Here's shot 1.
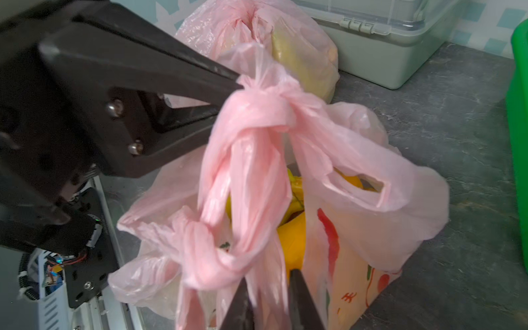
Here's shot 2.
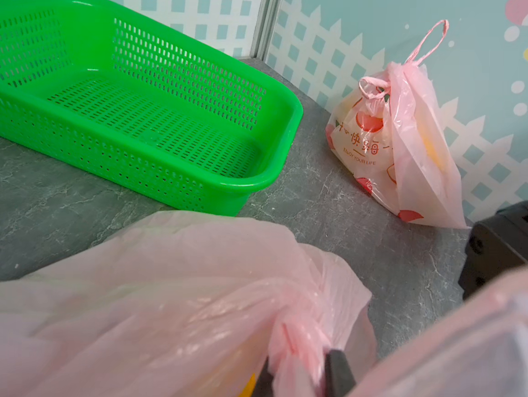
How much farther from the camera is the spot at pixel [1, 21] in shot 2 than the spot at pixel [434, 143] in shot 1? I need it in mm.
75mm
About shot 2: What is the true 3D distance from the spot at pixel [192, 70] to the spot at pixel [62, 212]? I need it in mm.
about 283mm
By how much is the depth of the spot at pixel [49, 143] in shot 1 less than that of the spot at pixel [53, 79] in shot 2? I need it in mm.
397mm
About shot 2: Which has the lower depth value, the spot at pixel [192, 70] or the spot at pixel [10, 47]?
the spot at pixel [10, 47]
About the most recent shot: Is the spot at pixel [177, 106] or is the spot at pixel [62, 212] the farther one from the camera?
the spot at pixel [177, 106]
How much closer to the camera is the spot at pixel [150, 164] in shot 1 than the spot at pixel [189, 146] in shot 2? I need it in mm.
362mm
